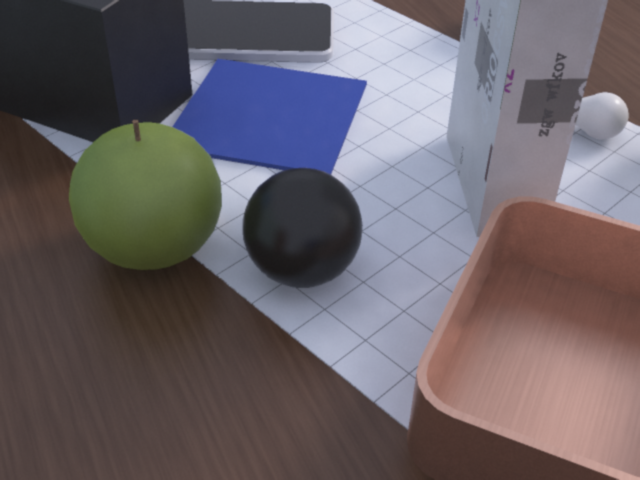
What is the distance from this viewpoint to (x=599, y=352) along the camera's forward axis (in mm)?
383

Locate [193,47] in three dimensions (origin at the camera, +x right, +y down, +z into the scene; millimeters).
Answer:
(-84, -127, 566)

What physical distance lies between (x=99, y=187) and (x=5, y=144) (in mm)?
150

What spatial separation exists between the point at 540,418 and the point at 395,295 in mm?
92

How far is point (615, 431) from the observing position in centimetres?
35.2

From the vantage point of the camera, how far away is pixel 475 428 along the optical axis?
306 mm

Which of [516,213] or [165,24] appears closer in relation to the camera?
[516,213]

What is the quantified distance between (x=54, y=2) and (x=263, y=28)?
0.18 m

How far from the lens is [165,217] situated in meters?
0.38

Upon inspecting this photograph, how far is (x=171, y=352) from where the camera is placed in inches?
15.12

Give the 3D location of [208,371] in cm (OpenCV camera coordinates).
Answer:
(-4.9, 5.8, 37.6)

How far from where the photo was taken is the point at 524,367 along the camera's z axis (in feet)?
1.23

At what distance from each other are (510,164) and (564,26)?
0.242 ft

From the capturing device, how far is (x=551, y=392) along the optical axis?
36.6 cm

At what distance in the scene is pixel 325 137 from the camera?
1.645ft

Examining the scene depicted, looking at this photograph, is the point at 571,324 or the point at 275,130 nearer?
the point at 571,324

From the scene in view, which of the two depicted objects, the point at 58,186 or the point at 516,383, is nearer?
the point at 516,383
